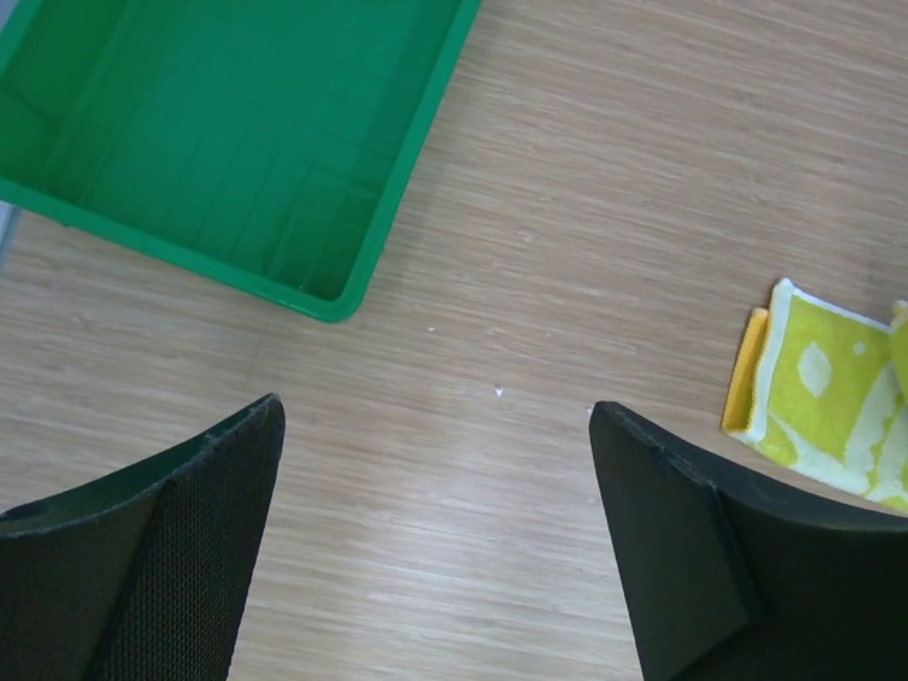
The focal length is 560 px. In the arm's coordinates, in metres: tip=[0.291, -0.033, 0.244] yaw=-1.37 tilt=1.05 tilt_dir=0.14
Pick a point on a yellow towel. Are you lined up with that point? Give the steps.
Yellow towel: pixel (815, 403)
Going straight down, the gripper lands at: (408, 427)
Error right in the image ≈ 0.299 m
Error up in the image ≈ 0.016 m
Image right, in the arm's axes = (cos(yaw), sin(yaw)) = (cos(-1.37), sin(-1.37)) = (0.199, -0.980)
Image up, in the arm's axes = (-sin(yaw), cos(yaw)) = (0.980, 0.199)
Move = error right * image right + error up * image up = 0.299 * (0.199, -0.980) + 0.016 * (0.980, 0.199) = (0.075, -0.290) m
Target = tip + move = (0.291, -0.033) + (0.075, -0.290) = (0.366, -0.323) m
Distance to move = sqrt(0.075^2 + (-0.290)^2) = 0.300 m
Lined up (within 0.02 m)? 0.300 >= 0.02, so no
